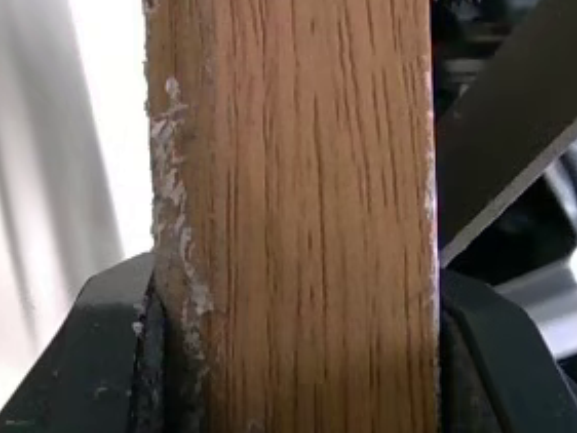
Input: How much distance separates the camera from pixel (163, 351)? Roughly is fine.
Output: 8 cm
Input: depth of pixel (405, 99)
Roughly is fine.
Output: 8 cm
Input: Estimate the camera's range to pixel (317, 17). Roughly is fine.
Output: 8 cm
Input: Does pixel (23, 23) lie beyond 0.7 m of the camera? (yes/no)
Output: no
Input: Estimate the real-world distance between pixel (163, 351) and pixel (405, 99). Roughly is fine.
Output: 3 cm
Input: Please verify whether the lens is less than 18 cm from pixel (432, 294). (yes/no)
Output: yes
